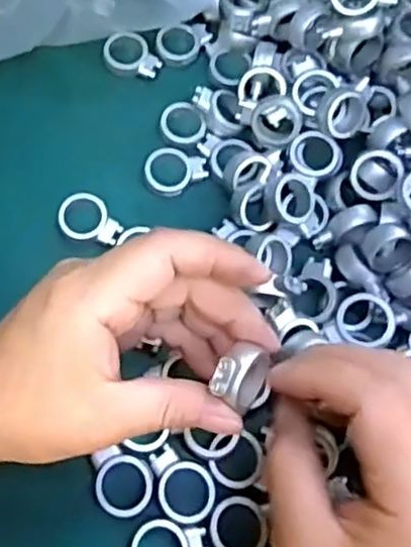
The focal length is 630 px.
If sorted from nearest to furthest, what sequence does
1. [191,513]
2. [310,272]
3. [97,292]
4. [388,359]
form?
[97,292]
[388,359]
[191,513]
[310,272]

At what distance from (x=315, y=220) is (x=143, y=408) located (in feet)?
0.477

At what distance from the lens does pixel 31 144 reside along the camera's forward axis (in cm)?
35.0

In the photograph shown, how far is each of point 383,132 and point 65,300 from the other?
0.203 m

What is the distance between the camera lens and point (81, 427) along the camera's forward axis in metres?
0.234

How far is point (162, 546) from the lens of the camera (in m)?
0.292

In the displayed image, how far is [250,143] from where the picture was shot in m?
0.352

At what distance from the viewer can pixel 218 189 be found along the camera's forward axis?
343 mm

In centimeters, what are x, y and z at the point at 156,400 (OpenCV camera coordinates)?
(-1.9, 4.6, 23.9)

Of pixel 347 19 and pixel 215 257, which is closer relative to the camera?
pixel 215 257

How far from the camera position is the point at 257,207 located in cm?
34.0

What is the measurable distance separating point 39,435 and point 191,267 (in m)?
0.083

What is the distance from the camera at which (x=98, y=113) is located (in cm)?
35.7

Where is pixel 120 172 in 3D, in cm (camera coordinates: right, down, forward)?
(-4.8, -5.8, 35.1)

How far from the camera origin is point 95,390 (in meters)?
0.230

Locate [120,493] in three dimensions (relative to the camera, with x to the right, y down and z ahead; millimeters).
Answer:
(-39, 98, 294)

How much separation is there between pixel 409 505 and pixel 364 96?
0.680 ft

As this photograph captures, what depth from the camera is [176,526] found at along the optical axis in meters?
0.294

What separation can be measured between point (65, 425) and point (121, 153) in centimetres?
17.5

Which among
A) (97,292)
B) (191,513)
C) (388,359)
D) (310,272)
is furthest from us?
(310,272)

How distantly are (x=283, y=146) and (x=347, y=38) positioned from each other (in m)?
0.066

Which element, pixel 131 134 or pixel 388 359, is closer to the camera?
pixel 388 359

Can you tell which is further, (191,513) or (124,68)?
(124,68)
